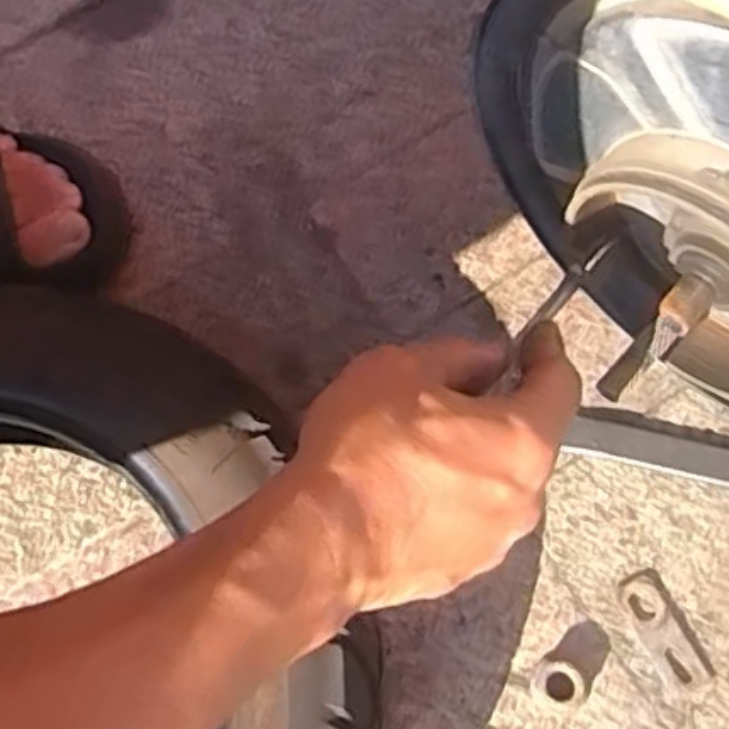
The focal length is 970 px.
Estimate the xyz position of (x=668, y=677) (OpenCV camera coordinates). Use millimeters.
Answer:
(141, 144, 448)

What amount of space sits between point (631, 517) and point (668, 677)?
0.07 meters

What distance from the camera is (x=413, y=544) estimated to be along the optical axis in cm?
29.6

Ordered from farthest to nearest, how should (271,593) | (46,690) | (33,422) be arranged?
(33,422) → (271,593) → (46,690)

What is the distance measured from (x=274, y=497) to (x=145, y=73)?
1.307 feet

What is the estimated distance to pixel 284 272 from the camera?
0.54 meters

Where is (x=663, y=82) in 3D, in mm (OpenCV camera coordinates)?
(103, -98, 333)

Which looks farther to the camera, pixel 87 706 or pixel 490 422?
pixel 490 422

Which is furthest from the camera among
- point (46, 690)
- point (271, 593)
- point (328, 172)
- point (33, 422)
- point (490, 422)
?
point (328, 172)

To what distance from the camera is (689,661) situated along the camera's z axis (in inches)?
17.70

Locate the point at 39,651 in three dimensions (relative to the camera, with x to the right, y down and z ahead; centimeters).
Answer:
(-7.9, 7.0, 24.2)

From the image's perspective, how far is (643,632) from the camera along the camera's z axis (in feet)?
1.50

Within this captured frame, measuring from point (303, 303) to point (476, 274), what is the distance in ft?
0.32

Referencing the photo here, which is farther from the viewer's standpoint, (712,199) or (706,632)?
(706,632)

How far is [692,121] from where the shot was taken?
0.33 metres

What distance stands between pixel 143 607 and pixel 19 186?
1.153ft

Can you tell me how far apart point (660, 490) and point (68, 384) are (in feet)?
0.94

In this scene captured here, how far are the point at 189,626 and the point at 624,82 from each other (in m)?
0.24

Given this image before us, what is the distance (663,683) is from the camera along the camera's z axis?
0.45 meters

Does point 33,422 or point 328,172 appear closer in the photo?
point 33,422

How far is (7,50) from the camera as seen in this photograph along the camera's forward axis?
2.000ft

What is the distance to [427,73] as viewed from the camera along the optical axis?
0.58 metres

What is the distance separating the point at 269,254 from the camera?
1.791ft
